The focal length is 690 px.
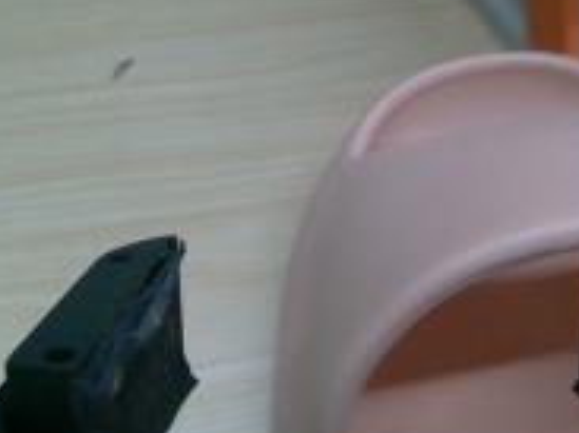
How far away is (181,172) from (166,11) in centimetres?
11.8

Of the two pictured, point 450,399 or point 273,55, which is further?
point 273,55

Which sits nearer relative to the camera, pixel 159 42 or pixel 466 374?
pixel 466 374

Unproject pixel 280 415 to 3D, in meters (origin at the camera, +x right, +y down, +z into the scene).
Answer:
(-0.002, 0.048, 0.164)

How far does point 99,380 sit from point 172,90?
221mm

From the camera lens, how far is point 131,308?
0.266ft

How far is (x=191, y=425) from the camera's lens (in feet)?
0.563

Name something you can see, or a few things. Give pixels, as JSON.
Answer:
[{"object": "slipper", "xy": [498, 191]}]

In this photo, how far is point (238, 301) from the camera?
0.199m

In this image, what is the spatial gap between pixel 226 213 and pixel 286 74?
3.30 inches

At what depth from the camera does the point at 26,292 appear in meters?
0.205

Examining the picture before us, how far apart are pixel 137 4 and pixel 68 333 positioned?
283mm

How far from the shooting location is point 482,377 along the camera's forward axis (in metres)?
0.177

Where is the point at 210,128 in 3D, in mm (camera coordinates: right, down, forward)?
(-29, -33, 261)

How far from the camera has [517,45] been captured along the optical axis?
282 millimetres

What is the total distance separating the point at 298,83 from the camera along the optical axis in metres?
0.280

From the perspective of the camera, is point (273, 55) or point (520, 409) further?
point (273, 55)

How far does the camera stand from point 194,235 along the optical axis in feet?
0.722
